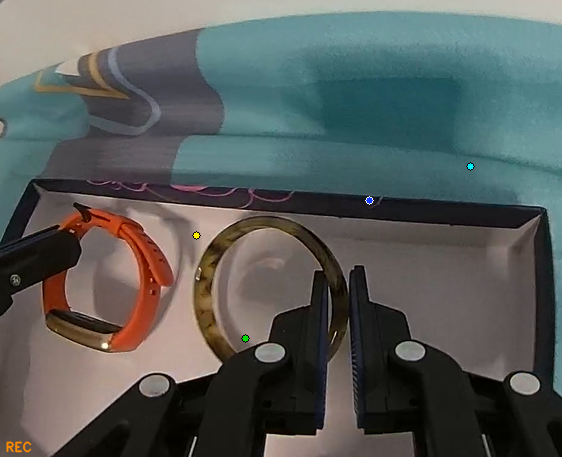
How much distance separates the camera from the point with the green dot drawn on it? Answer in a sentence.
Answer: The distance between the camera and the point with the green dot drawn on it comes out to 14.6 centimetres.
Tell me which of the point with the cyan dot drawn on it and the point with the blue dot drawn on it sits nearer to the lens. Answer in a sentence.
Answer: For the point with the cyan dot drawn on it versus the point with the blue dot drawn on it, closer to the camera is the point with the blue dot drawn on it.
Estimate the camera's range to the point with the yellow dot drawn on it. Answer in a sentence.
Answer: The point with the yellow dot drawn on it has a depth from the camera of 17.1 centimetres.
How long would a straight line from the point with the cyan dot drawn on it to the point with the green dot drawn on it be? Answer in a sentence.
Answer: Between the point with the cyan dot drawn on it and the point with the green dot drawn on it, the distance is 12.2 centimetres.
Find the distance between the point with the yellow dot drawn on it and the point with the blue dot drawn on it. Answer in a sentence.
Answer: The vector from the point with the yellow dot drawn on it to the point with the blue dot drawn on it has a length of 8.5 centimetres.
